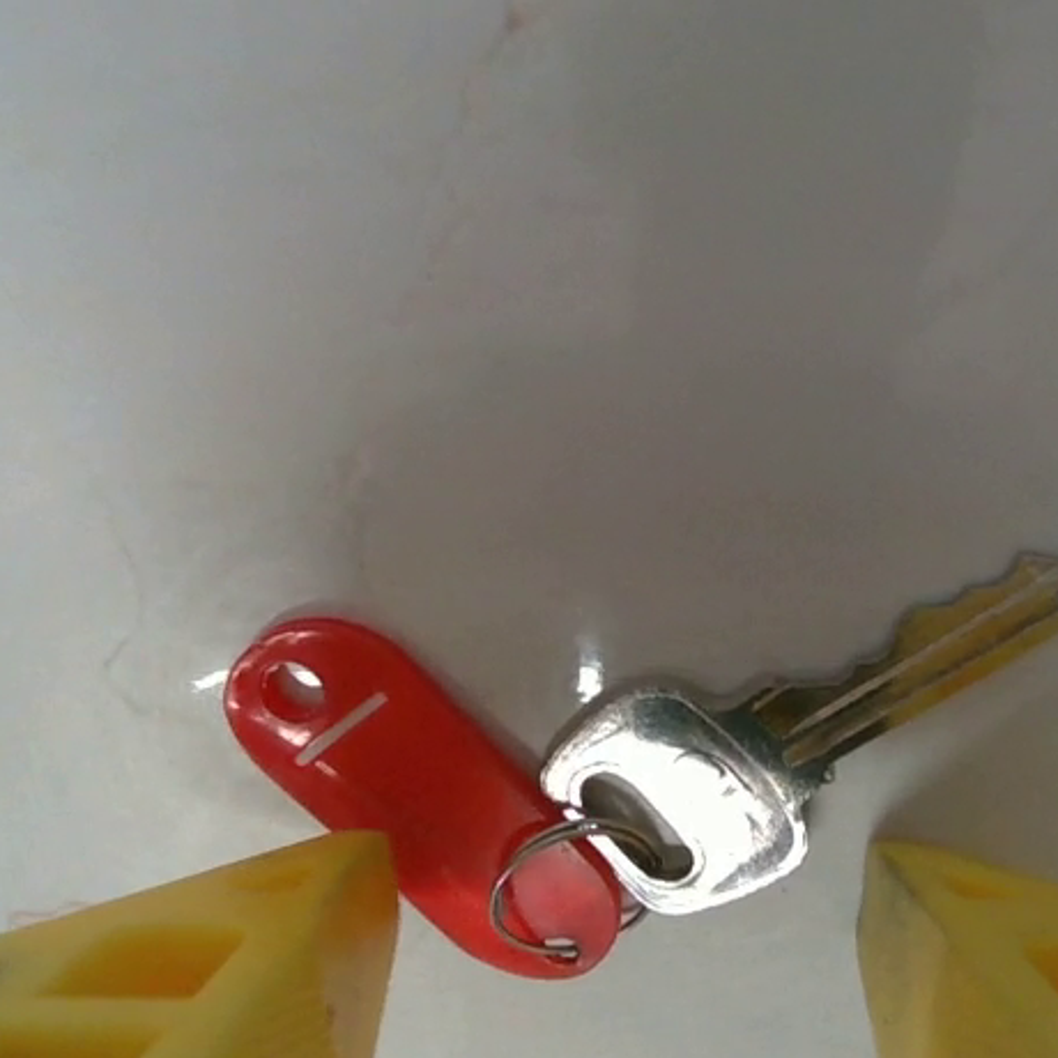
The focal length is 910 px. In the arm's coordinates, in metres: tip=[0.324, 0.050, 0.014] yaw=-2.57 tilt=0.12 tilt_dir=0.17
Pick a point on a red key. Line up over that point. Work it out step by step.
Red key: at (359, 737)
Going straight down, the gripper lands at: (627, 875)
Gap right in the picture ≈ -0.026 m
Gap up in the picture ≈ 0.017 m
Picture right, in the arm's axes = (cos(yaw), sin(yaw)) = (cos(-2.57), sin(-2.57)) = (-0.841, -0.541)
Picture up, in the arm's axes = (-sin(yaw), cos(yaw)) = (0.541, -0.841)
Move = gap right × picture right + gap up × picture up = -0.026 × (-0.841, -0.541) + 0.017 × (0.541, -0.841) = (0.031, 0.000) m
New position = tip + move = (0.324, 0.050) + (0.031, 0.000) = (0.355, 0.050) m
Length of the move = √(0.031² + 0.000²) = 0.031 m
Lined up before the move (within 0.02 m)? 0.031 ≥ 0.02, so no
